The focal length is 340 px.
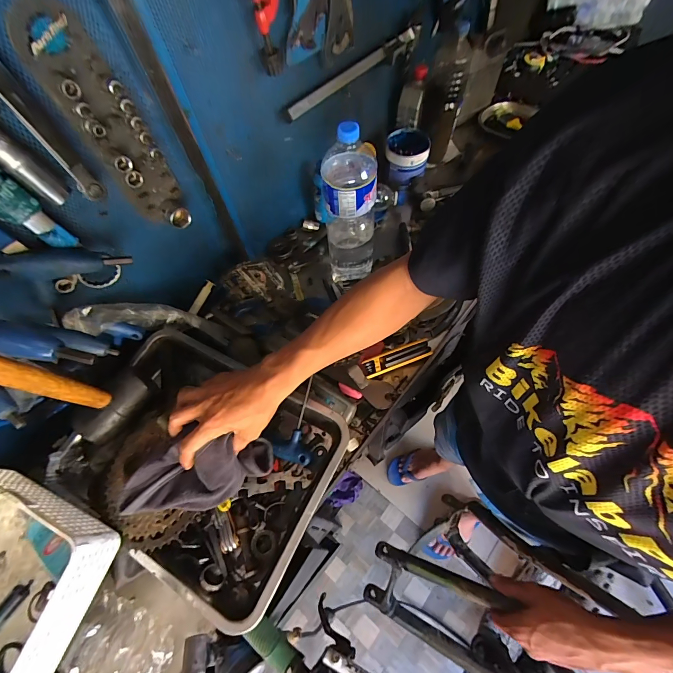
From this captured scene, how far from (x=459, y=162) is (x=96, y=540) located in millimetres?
991

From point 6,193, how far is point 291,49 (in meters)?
0.425

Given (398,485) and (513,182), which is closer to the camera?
(513,182)

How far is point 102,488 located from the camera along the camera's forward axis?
0.478 m

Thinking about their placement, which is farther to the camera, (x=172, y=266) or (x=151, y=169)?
(x=172, y=266)

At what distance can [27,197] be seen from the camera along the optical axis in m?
0.368

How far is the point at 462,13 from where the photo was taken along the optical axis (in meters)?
0.783

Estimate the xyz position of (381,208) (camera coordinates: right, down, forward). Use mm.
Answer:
(106, -297, 796)

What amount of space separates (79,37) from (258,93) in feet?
0.755

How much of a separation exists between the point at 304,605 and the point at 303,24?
150.8 cm

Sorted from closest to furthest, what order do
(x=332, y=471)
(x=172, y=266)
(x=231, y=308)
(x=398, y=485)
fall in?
(x=332, y=471) < (x=172, y=266) < (x=231, y=308) < (x=398, y=485)

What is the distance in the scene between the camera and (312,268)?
2.434 ft

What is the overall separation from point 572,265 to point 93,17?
51.5 cm

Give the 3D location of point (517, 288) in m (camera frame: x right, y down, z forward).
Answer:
(0.143, -0.038, 0.269)

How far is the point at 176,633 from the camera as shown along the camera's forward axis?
45.7 centimetres

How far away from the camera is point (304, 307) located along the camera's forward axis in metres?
0.669

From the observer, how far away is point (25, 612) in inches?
16.47

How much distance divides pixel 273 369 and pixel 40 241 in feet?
1.040

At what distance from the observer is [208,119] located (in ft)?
1.632

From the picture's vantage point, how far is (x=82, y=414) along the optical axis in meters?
0.479

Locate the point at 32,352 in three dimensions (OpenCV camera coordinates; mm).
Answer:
(-298, 16, 330)

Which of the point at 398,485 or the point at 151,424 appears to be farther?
the point at 398,485

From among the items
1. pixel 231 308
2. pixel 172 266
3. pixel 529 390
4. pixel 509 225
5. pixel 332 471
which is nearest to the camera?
pixel 509 225
